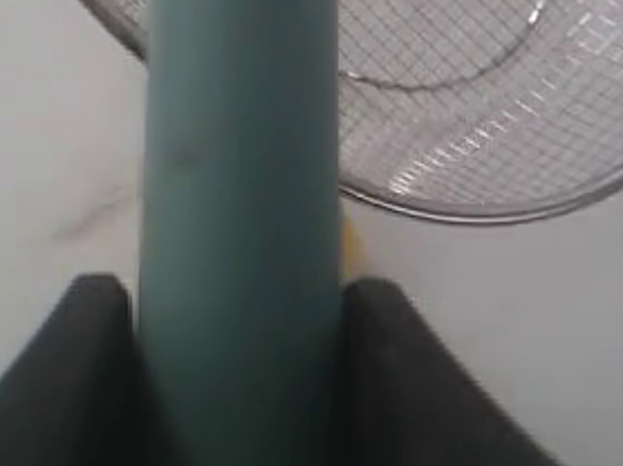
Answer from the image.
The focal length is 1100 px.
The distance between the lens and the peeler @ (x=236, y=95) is 10 centimetres.
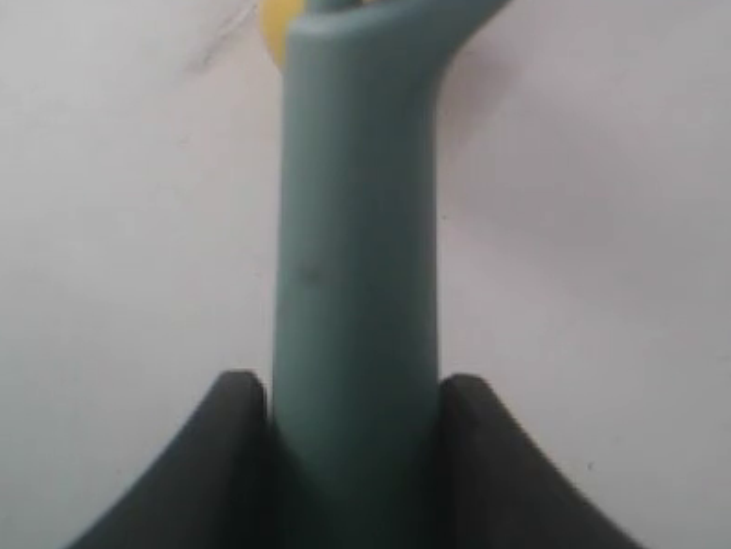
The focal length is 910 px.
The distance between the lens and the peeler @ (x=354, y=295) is 10 centimetres.
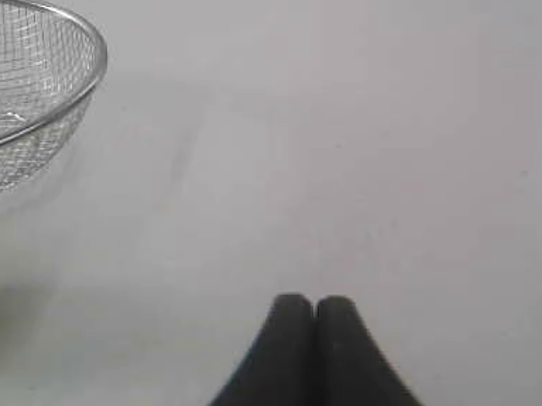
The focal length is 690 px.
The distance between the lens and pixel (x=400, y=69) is 53 centimetres.
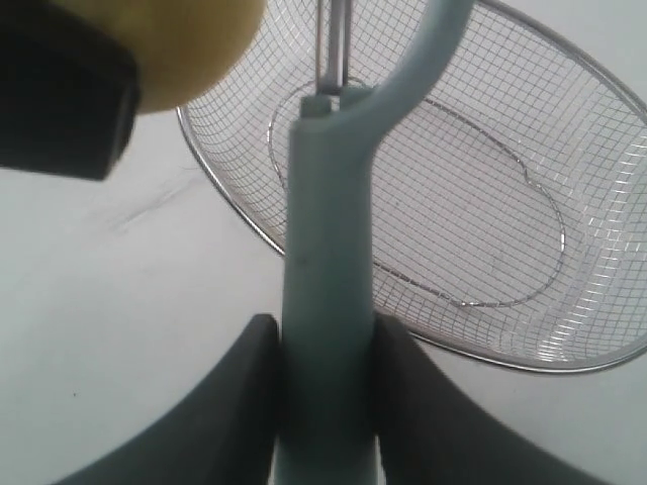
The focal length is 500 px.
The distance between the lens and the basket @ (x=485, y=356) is 23 centimetres.
